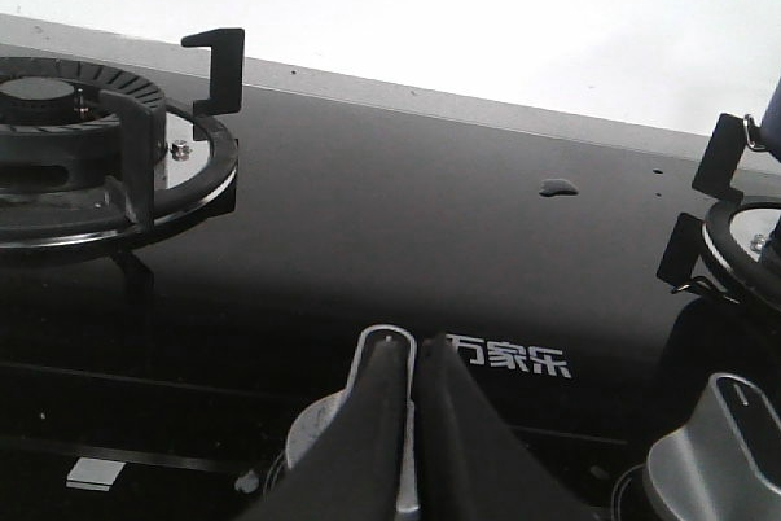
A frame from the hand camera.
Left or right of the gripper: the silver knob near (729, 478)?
Right
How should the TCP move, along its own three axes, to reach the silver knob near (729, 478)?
Right: 7.6 cm / down: 4.3 cm / forward: 2.3 cm
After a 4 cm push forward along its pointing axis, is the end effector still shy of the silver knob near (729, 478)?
No
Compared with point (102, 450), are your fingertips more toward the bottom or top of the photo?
Top
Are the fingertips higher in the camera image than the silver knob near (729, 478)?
Yes
